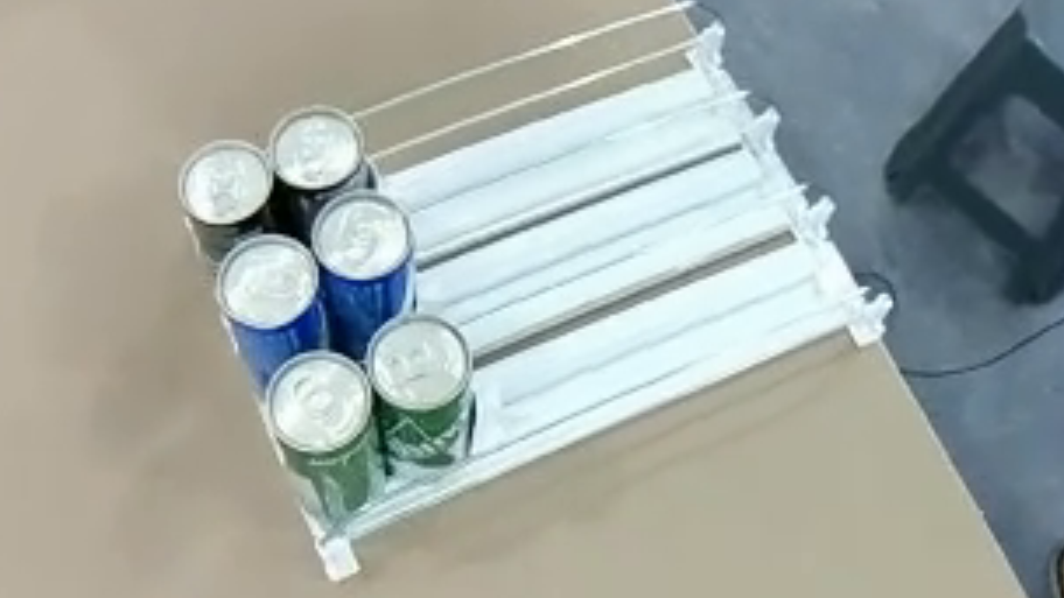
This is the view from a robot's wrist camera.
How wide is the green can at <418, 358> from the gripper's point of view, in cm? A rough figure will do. Best guess: 5 cm.
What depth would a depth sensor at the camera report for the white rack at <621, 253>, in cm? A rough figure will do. I'd estimate 80 cm.
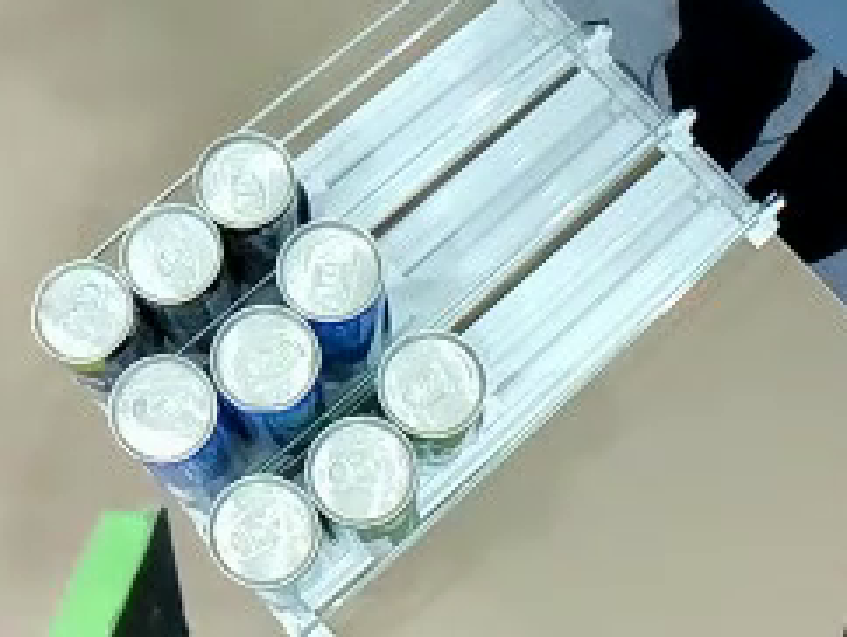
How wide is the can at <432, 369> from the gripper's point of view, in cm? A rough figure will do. Best guess: 5 cm.
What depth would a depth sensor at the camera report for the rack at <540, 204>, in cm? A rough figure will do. I'd estimate 76 cm.
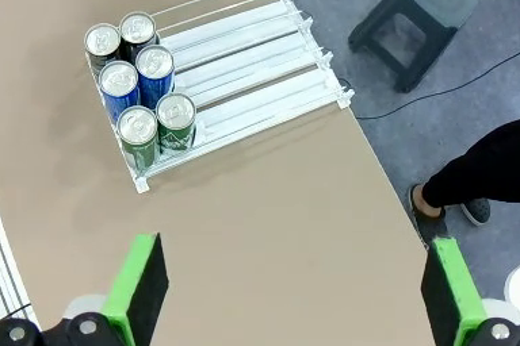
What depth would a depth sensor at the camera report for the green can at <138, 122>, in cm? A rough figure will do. I'd estimate 60 cm.
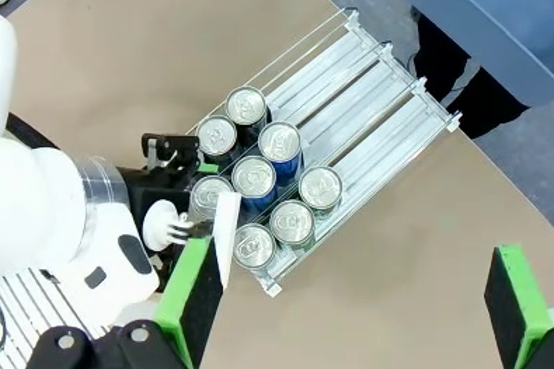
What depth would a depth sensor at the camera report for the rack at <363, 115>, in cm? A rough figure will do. I'd estimate 76 cm.
